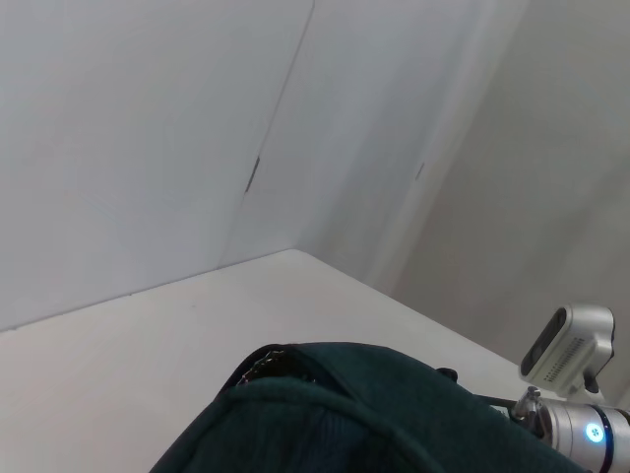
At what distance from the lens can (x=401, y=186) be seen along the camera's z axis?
1.255m

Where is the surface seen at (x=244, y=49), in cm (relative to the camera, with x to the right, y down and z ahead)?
(-5.8, -17.1, 54.3)

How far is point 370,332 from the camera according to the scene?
766 millimetres

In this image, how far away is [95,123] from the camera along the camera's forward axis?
432mm

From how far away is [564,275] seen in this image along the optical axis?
4.972 feet

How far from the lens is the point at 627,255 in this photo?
145.1 centimetres

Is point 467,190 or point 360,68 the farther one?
point 467,190

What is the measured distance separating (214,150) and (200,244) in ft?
0.388

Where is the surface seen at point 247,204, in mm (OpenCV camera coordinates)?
(-71, -41, 700)

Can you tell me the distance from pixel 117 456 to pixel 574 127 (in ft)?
4.566

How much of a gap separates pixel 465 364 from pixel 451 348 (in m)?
0.041

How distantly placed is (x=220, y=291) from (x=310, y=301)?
14.1cm

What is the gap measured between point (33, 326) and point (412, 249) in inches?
52.14

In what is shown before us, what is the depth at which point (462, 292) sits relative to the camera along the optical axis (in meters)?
1.642

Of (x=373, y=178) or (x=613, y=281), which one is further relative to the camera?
(x=613, y=281)

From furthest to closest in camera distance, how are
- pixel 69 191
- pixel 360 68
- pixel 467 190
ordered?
pixel 467 190, pixel 360 68, pixel 69 191

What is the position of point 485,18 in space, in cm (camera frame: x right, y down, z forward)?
(34.8, -43.5, 119.1)

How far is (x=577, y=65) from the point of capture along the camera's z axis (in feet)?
4.797

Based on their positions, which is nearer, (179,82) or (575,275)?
(179,82)

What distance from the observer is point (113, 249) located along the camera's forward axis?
1.717ft

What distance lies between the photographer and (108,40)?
0.405 m

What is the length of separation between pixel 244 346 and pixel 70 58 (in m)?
0.317

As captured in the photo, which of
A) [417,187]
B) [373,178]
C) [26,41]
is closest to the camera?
[26,41]
